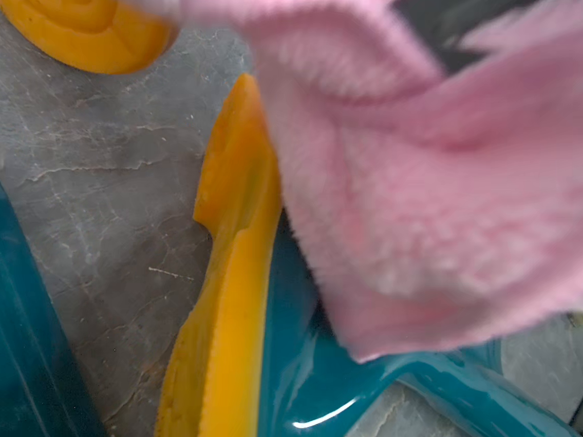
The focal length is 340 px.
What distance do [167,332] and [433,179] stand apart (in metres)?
0.133

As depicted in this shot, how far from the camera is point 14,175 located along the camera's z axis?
0.453ft

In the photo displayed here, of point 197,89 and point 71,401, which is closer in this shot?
point 71,401

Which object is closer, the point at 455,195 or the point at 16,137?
the point at 455,195

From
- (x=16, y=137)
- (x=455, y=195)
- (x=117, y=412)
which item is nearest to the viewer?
(x=455, y=195)

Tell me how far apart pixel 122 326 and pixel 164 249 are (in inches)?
1.66

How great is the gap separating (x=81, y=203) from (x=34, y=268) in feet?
0.161

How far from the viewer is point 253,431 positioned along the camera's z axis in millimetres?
65

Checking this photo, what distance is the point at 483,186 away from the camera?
58 mm

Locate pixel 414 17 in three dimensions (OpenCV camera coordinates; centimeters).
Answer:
(2.0, -3.1, 6.8)

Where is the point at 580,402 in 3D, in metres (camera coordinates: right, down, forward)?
(0.256, 0.159, 0.354)

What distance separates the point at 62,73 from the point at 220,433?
19.3 centimetres

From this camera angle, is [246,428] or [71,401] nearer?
[246,428]

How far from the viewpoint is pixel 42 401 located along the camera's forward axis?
0.329ft

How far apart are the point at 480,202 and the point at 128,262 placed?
0.474 ft

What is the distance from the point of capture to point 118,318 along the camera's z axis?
14.0 centimetres

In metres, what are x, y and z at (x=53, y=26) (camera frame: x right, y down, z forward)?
(-0.114, -0.086, 0.155)

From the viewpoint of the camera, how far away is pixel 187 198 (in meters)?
0.188

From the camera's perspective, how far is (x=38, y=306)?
0.107 meters

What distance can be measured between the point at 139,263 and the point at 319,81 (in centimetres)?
12.8

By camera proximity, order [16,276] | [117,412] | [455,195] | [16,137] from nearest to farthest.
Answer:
[455,195]
[16,276]
[117,412]
[16,137]

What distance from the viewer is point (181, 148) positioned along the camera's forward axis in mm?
200

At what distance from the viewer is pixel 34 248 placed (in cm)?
13.1
